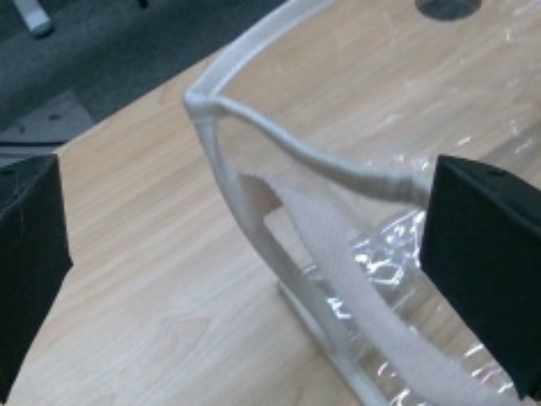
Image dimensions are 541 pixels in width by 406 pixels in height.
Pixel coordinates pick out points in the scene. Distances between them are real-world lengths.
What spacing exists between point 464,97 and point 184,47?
1.104 metres

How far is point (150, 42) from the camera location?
1363 mm

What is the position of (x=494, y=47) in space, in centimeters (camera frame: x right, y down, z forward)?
(16.0, -11.3, 37.8)

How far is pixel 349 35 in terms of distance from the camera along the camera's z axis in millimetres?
398

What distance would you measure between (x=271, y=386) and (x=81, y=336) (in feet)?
0.385

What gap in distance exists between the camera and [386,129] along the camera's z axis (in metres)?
0.348

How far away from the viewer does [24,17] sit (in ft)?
4.690

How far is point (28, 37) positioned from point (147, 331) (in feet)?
4.728

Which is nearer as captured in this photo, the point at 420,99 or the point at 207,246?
the point at 207,246

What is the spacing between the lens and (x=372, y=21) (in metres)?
0.404

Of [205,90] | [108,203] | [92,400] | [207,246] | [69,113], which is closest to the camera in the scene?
[205,90]

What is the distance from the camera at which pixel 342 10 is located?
413mm

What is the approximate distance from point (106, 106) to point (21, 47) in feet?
1.359

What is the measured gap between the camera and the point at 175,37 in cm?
135.9

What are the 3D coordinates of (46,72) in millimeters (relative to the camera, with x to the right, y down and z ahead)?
(-636, -372, 1351)

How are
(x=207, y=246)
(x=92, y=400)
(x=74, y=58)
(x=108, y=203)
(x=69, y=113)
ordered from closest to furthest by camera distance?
(x=92, y=400)
(x=207, y=246)
(x=108, y=203)
(x=69, y=113)
(x=74, y=58)

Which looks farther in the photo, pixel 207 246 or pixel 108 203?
pixel 108 203

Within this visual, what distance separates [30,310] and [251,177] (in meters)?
0.122

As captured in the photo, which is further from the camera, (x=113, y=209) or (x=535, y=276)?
(x=113, y=209)

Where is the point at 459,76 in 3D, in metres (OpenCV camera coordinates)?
(0.131, -0.089, 0.367)

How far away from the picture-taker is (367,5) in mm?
413

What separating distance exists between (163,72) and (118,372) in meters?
1.130

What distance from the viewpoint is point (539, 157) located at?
326mm
